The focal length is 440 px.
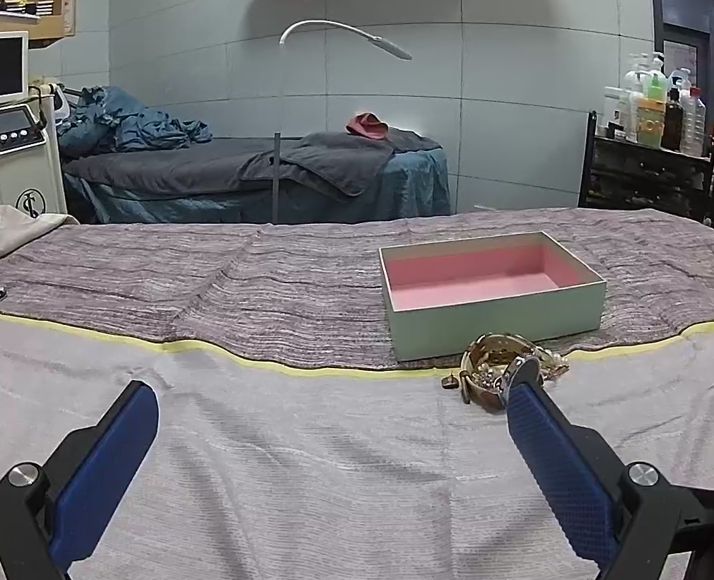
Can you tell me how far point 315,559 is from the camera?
191 millimetres

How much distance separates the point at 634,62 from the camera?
3.479ft

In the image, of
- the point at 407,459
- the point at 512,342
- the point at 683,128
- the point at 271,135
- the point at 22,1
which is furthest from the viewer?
the point at 271,135

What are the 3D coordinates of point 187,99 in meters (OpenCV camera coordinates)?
(-0.926, -1.043, 2.095)

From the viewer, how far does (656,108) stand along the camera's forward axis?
82.5 cm

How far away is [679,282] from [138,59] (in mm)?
2844

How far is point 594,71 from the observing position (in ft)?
4.008

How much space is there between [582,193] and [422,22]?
36.71 inches

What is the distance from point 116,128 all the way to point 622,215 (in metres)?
1.996

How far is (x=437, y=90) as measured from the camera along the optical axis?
1523 mm

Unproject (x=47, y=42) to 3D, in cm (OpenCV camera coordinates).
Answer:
(-129.5, -102.3, 125.9)

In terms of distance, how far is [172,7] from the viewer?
75.19 inches

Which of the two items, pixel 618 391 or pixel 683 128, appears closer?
pixel 618 391

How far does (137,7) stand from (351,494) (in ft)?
9.571

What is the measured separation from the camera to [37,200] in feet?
3.911

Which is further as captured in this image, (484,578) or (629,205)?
(629,205)

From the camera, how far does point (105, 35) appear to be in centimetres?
220.5

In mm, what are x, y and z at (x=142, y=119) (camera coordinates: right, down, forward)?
(-991, -784, 1725)

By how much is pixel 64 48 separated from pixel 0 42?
4.306 feet

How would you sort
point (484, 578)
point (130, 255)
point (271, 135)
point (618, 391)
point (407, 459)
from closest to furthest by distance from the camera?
point (484, 578)
point (407, 459)
point (618, 391)
point (130, 255)
point (271, 135)

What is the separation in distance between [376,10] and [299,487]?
1.758 meters

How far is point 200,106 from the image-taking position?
207.3 cm

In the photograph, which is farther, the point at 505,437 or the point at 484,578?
the point at 505,437
